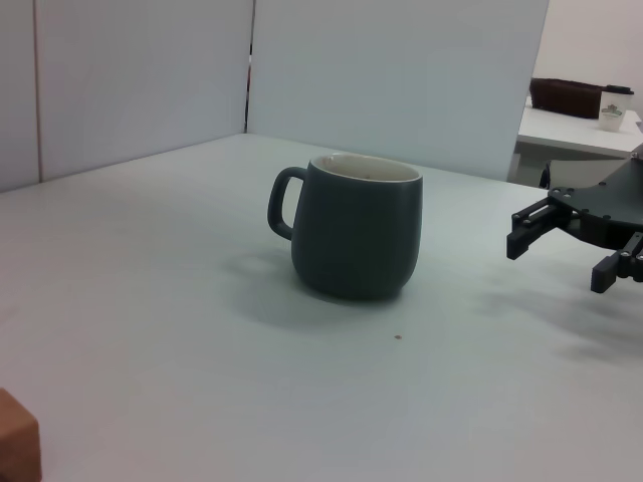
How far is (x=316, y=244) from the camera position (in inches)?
16.36

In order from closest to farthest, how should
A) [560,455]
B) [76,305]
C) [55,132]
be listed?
[560,455]
[76,305]
[55,132]

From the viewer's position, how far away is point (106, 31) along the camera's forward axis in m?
0.616

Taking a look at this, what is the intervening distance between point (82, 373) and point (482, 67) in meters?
0.651

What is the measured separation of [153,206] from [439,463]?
38.7 cm

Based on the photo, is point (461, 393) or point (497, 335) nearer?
point (461, 393)

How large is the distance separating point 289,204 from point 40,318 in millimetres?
311

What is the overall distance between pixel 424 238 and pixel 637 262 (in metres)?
0.209

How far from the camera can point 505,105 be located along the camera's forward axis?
2.617 ft

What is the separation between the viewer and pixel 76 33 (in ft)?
1.907

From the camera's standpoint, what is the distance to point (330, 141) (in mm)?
893

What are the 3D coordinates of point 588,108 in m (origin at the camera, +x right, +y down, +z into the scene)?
(0.778, -0.384, 1.757)

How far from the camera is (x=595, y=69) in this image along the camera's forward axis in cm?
200.8

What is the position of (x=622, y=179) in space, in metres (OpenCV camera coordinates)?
(0.219, -0.046, 0.440)

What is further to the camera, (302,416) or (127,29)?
(127,29)

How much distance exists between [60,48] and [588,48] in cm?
186.5

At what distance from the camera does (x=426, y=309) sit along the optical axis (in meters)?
0.428

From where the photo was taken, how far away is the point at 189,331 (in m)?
0.366

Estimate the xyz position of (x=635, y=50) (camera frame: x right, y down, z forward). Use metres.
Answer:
(1.020, -0.615, 1.963)

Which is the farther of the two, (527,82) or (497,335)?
(527,82)

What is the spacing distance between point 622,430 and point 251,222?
13.67 inches

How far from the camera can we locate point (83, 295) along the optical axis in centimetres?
39.6

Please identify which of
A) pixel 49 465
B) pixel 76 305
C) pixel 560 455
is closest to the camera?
pixel 49 465
